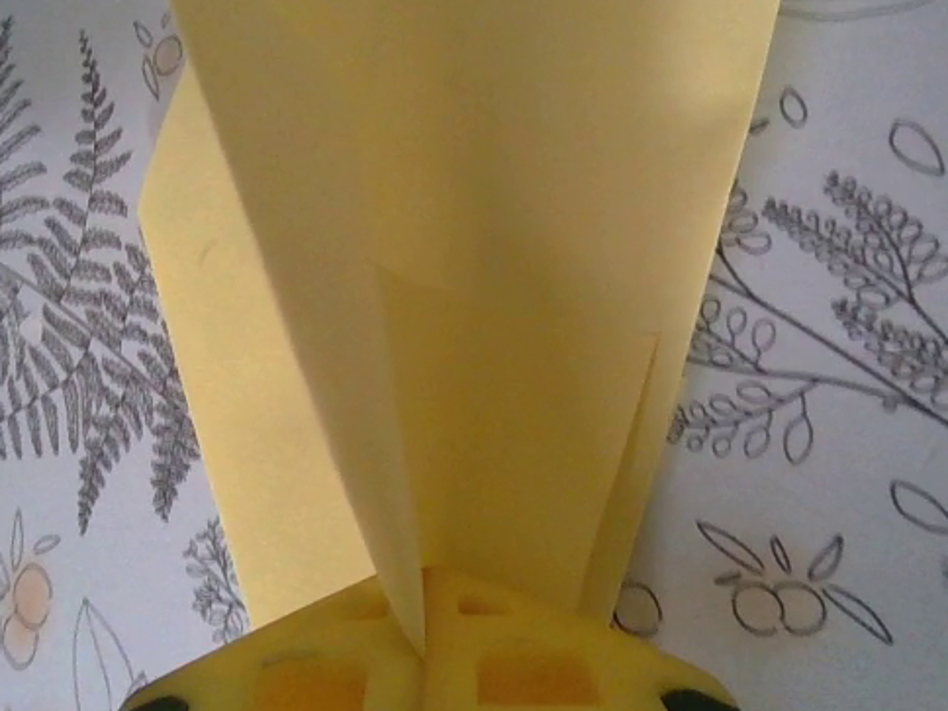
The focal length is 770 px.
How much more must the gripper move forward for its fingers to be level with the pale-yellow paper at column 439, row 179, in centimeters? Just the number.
3.2
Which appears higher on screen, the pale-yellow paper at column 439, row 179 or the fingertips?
the pale-yellow paper at column 439, row 179
